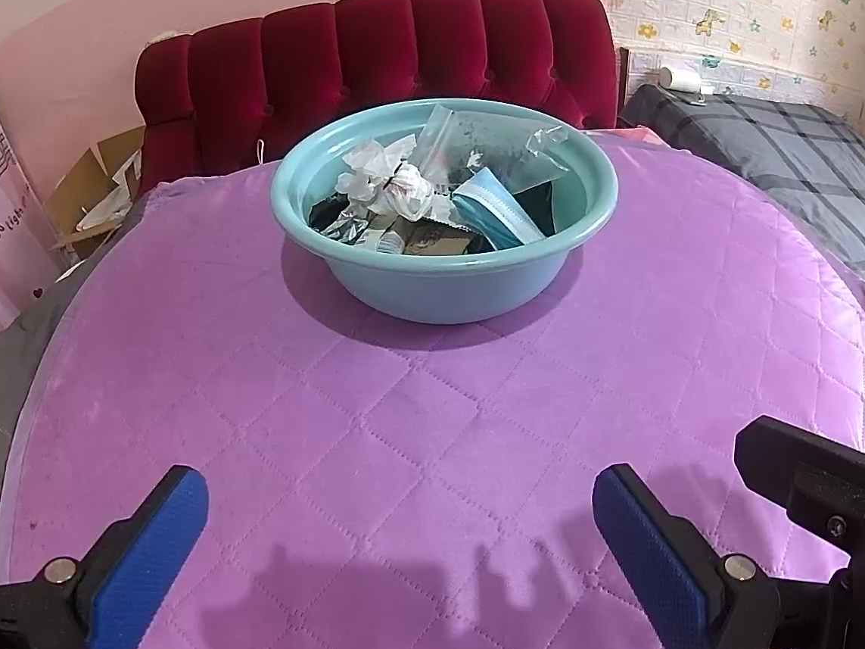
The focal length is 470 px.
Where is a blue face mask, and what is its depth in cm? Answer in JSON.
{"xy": [493, 217], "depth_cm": 32.7}
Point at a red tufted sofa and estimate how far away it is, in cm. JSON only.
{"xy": [375, 62], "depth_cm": 96.5}
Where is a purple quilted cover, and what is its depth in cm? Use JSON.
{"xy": [406, 456], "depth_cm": 28.7}
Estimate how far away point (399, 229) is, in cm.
36.7
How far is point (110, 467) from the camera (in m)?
0.287
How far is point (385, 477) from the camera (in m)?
0.279
